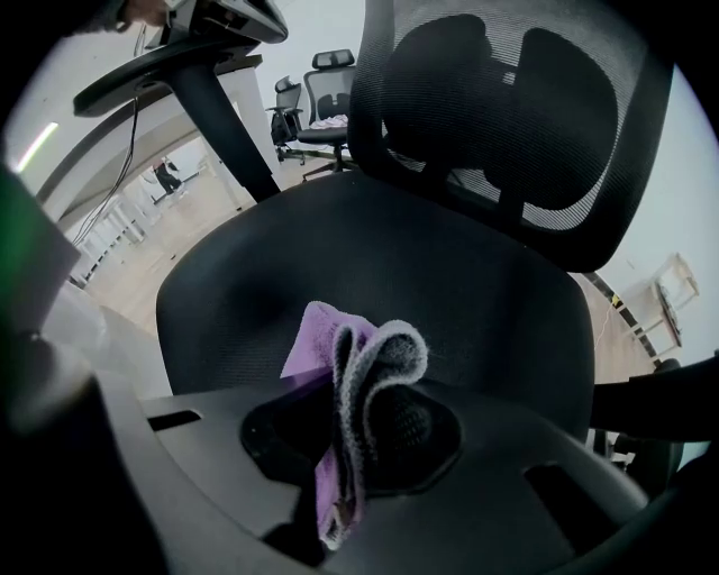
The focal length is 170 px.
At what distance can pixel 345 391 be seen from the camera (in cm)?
7.9

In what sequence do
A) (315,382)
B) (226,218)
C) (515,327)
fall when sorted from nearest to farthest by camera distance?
(315,382) < (515,327) < (226,218)

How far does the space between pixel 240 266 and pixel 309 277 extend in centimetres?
8.3

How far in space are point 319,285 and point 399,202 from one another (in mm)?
185

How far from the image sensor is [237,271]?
0.160 m

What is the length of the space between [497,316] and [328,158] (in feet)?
7.544

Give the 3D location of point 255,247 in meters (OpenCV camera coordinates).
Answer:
(-0.124, -0.045, 0.178)

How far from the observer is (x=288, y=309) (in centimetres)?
14.0

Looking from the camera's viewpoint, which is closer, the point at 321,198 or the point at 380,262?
the point at 380,262

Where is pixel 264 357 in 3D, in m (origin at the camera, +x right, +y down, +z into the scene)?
(-0.076, 0.057, 0.117)

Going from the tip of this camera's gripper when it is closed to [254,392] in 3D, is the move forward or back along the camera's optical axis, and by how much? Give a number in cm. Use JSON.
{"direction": "back", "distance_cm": 5.1}

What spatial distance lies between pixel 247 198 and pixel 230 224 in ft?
5.187

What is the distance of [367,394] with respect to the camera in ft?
0.259

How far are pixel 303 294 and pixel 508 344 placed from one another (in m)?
0.182

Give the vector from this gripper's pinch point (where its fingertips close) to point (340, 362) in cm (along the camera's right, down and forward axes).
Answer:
(-0.4, -1.1, -1.8)

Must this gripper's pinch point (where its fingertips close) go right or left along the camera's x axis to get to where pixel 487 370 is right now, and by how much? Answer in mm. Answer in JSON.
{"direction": "right", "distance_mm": 101}

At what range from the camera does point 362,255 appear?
0.175m

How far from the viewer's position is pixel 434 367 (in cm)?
10.9

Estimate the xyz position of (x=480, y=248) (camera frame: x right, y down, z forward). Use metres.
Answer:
(0.146, -0.045, 0.181)

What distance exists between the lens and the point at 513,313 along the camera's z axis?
0.413 ft

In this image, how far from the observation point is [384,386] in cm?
7.7

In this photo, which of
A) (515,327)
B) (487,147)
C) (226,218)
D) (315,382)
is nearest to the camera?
(315,382)

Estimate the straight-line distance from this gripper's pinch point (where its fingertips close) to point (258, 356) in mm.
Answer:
75

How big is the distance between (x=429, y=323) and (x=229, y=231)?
26.2cm

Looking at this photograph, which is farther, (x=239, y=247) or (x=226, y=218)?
(x=226, y=218)

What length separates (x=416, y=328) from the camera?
0.127 metres

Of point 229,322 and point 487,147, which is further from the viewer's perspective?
point 487,147
